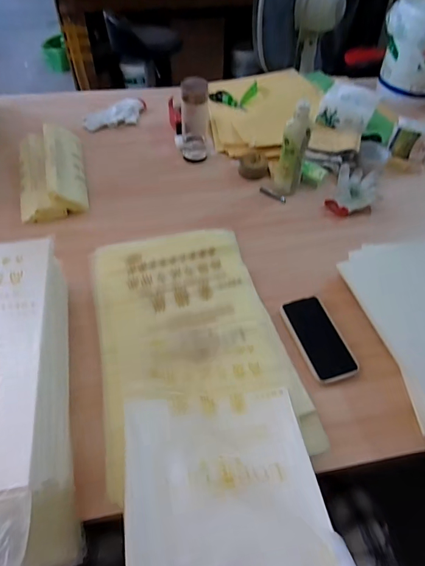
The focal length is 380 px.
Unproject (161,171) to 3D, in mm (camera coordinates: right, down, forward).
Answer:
(-134, -290, 983)

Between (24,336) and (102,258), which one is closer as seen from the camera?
(24,336)

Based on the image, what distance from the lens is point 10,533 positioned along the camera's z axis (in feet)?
1.225

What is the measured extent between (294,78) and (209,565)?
1197 millimetres

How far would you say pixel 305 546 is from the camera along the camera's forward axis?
44.0cm

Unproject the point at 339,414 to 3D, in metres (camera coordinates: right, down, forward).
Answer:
(0.202, 0.209, 0.599)

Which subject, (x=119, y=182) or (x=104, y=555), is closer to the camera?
(x=104, y=555)

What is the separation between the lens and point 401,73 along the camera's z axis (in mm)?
1112

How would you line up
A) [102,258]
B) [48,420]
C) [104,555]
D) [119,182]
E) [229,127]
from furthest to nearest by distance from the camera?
[229,127]
[119,182]
[102,258]
[104,555]
[48,420]

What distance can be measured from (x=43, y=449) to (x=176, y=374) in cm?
22.3

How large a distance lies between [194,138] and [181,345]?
57.0 cm

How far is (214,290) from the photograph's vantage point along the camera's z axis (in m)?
0.724

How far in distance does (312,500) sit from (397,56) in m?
1.200

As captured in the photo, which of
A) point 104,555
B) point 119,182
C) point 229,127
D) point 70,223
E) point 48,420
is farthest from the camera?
point 229,127

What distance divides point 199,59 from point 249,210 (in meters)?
2.122

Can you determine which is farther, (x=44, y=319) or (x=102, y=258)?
(x=102, y=258)

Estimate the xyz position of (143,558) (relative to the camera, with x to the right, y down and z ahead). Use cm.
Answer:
(-7.8, 31.0, 42.4)

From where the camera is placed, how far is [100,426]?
0.580 m

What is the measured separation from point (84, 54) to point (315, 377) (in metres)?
2.377

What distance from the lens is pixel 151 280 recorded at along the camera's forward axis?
0.737 meters

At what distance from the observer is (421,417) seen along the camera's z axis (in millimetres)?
576

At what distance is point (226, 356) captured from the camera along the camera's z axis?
2.113 feet

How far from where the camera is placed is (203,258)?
2.535ft
